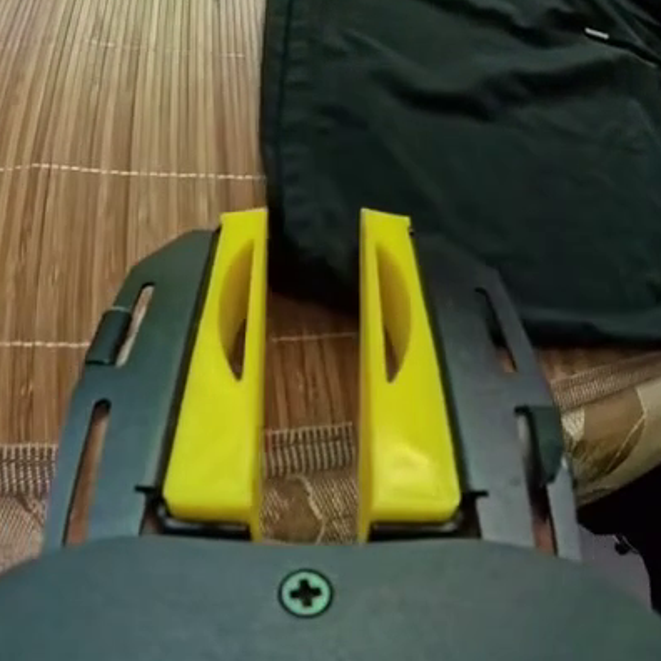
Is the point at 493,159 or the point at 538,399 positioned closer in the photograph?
the point at 538,399

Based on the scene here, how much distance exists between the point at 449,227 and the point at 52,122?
0.17 metres

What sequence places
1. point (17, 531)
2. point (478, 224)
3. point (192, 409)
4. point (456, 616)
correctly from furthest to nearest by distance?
1. point (478, 224)
2. point (17, 531)
3. point (192, 409)
4. point (456, 616)

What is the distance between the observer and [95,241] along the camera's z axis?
0.488ft

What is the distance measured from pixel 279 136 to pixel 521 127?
0.14 metres

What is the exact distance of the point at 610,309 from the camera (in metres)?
0.22

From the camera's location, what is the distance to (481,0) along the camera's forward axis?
0.807 ft

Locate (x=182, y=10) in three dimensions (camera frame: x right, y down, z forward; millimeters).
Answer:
(-71, -150, 181)

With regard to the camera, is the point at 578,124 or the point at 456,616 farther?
the point at 578,124

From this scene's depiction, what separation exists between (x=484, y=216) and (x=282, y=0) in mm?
152

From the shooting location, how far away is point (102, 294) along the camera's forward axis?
146mm

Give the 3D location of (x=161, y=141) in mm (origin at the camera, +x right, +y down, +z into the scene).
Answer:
(-67, -72, 165)

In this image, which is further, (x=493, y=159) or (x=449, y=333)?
(x=493, y=159)

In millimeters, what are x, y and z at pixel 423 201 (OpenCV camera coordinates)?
(41, -55, 196)

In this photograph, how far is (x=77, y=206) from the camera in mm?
149

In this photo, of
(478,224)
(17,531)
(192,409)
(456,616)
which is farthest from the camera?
(478,224)

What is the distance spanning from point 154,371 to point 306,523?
0.340 ft

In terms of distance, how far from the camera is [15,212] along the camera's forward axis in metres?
0.14

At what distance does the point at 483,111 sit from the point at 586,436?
0.17 m

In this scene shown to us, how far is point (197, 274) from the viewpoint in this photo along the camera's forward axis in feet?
0.32

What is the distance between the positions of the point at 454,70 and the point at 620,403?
198 millimetres

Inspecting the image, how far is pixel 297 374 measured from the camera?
0.17m

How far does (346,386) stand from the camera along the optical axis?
0.17 meters
